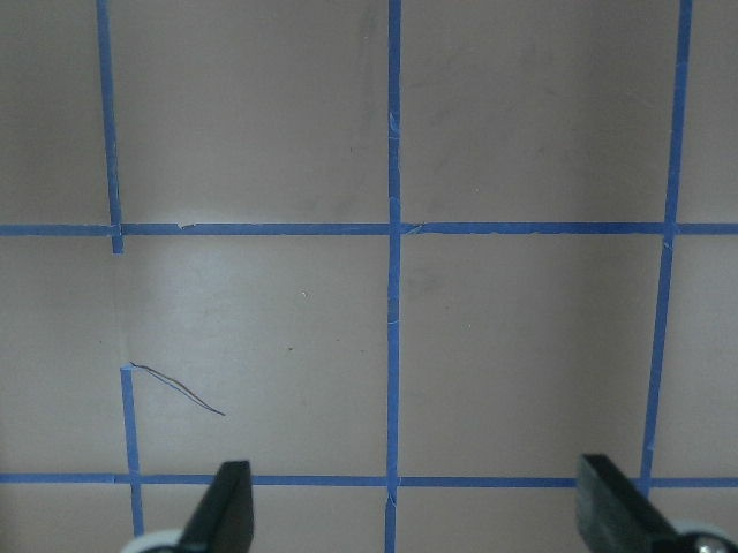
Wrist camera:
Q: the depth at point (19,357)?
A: Approximately 49 centimetres
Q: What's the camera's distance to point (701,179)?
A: Approximately 46 centimetres
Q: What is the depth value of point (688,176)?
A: Approximately 46 centimetres
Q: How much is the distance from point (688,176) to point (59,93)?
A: Approximately 54 centimetres
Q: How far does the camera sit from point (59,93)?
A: Approximately 45 centimetres
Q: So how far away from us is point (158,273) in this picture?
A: Approximately 48 centimetres
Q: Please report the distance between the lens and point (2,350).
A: Approximately 49 centimetres
